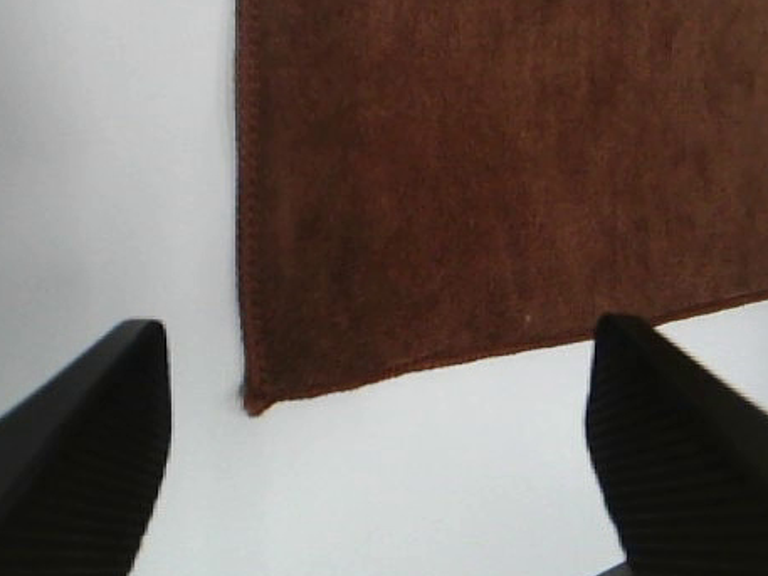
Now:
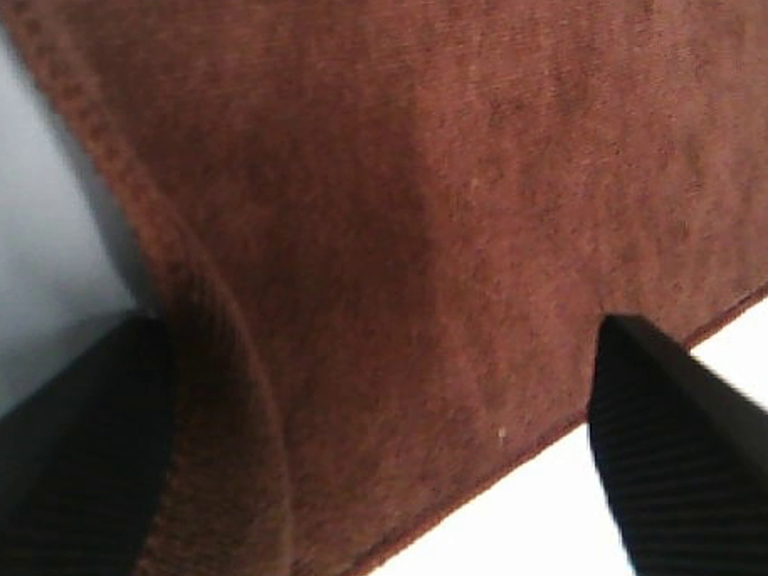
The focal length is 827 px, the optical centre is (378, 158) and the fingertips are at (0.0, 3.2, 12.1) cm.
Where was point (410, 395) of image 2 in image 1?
[465, 264]
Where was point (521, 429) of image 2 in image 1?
[543, 322]
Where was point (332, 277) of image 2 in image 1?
[421, 167]
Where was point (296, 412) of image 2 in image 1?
[389, 244]
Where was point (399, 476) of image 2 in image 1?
[451, 316]
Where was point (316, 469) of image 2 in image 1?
[395, 288]
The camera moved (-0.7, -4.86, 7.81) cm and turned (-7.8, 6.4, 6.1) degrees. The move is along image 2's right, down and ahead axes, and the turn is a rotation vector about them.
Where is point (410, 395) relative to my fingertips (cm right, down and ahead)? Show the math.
In image 1: (465, 264)
Lens distortion: small
With the camera's turn undone = (465, 264) rotated by (7.8, -6.4, -6.1) degrees = (377, 146)
Disparity in y = 146 - 395 = -249 px
Pixels from centre = 146 - 158 = -12 px
Depth = (focal length × move down - pixels from centre × move ahead) / disparity = (827 × (-4.86) - (-12) × 7.81) / (-249) = (-4019.22 - (-93.72)) / (-249) = -3925.5 / (-249) = 15.8 cm
Right of the camera = (x - centre x) × depth / focal length = (410 - 378) × 15.8 / 827 = 0.6 cm
Down from the camera = (y - centre y) × depth / focal length = (395 - 158) × 15.8 / 827 = 4.5 cm
From the fingertips = (right, down, depth) - fingertips = (0.6, 4.5, 15.8) - (0.0, 3.2, 12.1) = (0.6, 1.3, 3.7) cm
Between the fingers? no
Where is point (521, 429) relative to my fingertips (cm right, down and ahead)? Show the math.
In image 1: (543, 322)
Lens distortion: small
With the camera's turn undone = (543, 322) rotated by (7.8, -6.4, -6.1) degrees = (457, 193)
Disparity in y = 193 - 429 = -236 px
Pixels from centre = 193 - 158 = 35 px
Depth = (focal length × move down - pixels from centre × move ahead) / disparity = (827 × (-4.86) - 35 × 7.81) / (-236) = (-4019.22 - 273.35) / (-236) = -4292.57 / (-236) = 18.2 cm
Right of the camera = (x - centre x) × depth / focal length = (521 - 378) × 18.2 / 827 = 3.1 cm
Down from the camera = (y - centre y) × depth / focal length = (429 - 158) × 18.2 / 827 = 6.0 cm
From the fingertips = (right, down, depth) - fingertips = (3.1, 6.0, 18.2) - (0.0, 3.2, 12.1) = (3.1, 2.8, 6.1) cm
Between the fingers? no
